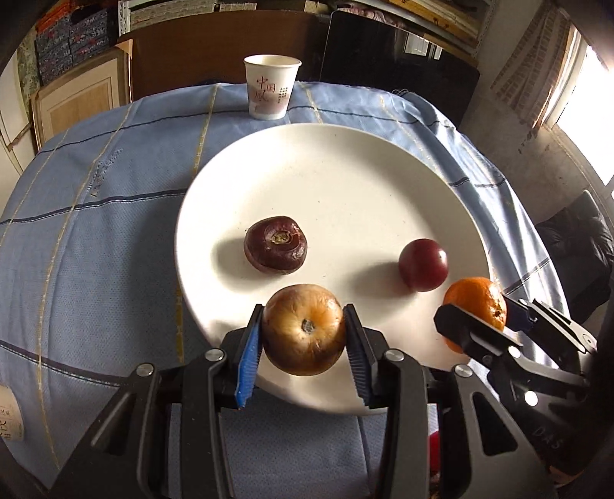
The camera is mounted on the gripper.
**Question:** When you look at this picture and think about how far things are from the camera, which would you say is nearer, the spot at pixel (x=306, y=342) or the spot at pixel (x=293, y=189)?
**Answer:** spot at pixel (x=306, y=342)

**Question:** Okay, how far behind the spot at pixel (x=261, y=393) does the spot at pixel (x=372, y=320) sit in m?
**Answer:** 0.030

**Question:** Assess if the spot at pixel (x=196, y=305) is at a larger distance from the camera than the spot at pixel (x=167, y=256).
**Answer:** No.

